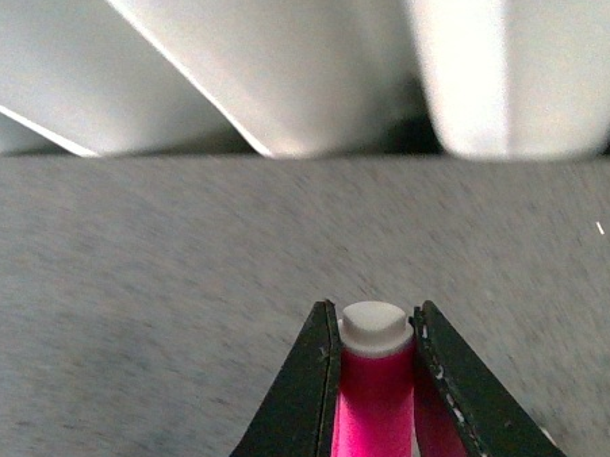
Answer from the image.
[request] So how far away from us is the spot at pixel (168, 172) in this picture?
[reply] Around 415 mm
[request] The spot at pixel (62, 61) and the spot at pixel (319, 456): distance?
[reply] Around 332 mm
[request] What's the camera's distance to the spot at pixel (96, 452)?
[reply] Around 360 mm
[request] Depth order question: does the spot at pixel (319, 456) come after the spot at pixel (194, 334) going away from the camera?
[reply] Nope
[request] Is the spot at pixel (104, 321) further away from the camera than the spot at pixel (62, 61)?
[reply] Yep
